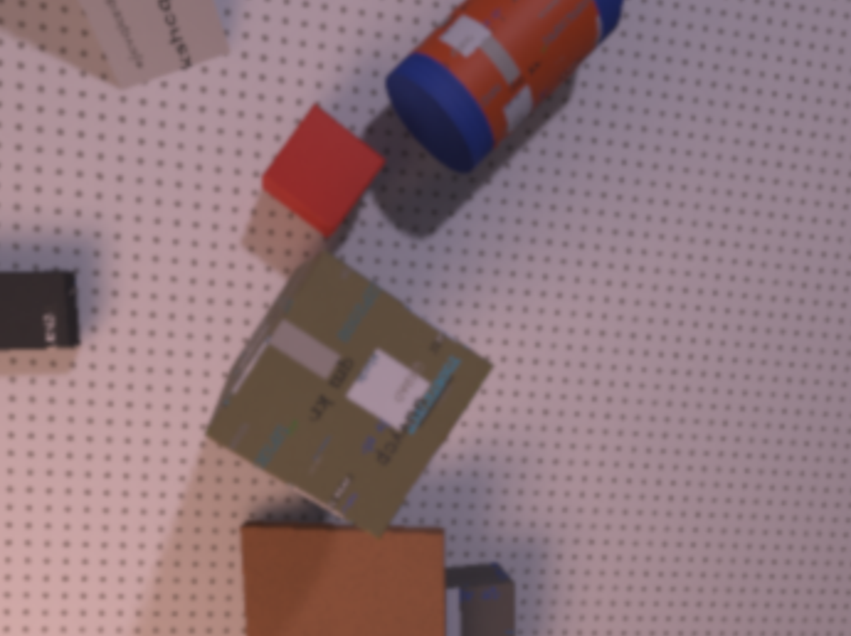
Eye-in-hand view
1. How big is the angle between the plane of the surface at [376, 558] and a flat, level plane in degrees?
19
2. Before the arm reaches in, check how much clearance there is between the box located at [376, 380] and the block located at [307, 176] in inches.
0.9
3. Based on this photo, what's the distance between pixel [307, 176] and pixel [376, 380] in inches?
6.6
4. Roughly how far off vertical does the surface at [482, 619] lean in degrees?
90
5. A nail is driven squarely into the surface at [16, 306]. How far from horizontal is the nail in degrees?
90
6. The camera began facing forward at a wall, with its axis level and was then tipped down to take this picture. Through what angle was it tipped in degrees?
76
